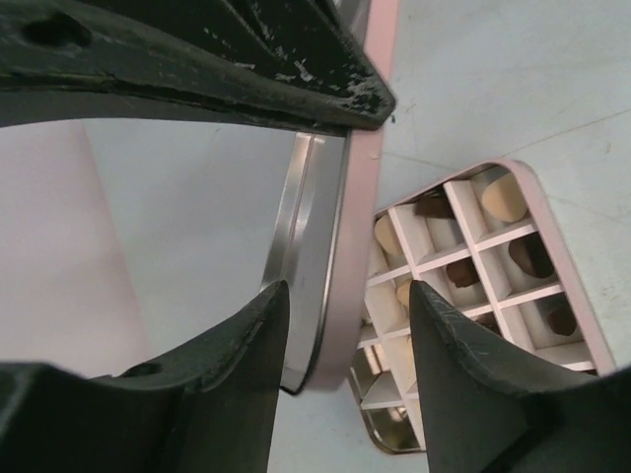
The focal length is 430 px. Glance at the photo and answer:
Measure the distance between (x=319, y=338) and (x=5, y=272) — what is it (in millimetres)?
536

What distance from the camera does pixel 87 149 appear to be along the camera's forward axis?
627 mm

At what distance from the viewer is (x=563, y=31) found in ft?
0.87

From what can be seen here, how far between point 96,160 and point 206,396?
64.3cm

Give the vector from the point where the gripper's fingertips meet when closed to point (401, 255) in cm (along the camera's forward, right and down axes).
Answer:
(17.9, 5.6, -0.3)

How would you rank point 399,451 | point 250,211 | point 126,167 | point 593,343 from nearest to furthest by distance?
point 593,343 < point 399,451 < point 250,211 < point 126,167

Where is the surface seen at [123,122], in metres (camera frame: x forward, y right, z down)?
(0.580, -0.250, -0.149)

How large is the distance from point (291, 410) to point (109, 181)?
1.318 feet

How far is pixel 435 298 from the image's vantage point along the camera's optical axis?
122mm

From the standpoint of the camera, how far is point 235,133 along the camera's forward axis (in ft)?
1.51

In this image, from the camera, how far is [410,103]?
336 millimetres

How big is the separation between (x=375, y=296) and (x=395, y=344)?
1.57 inches

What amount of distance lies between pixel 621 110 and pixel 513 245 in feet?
0.36

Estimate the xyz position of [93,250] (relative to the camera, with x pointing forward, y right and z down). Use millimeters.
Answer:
(592, -294, 19)

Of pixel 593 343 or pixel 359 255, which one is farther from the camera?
pixel 593 343

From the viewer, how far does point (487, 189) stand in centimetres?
27.7

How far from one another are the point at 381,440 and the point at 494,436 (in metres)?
0.29

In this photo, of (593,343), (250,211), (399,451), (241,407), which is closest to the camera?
(241,407)

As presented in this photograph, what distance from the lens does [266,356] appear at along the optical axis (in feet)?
0.39

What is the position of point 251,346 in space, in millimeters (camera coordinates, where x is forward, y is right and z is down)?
(103, -15, 26)

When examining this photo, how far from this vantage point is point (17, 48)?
0.08m

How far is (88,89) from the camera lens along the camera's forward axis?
91mm

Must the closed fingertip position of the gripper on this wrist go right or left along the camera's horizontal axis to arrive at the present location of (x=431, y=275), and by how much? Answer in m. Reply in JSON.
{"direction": "right", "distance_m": 0.071}

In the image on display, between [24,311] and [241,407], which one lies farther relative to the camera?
[24,311]

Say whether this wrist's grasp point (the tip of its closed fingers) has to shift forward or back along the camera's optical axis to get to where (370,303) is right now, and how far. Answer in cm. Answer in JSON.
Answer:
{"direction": "forward", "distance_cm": 17.1}

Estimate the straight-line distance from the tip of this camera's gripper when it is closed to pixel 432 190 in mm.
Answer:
162

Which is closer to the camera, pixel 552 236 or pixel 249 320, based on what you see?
pixel 249 320
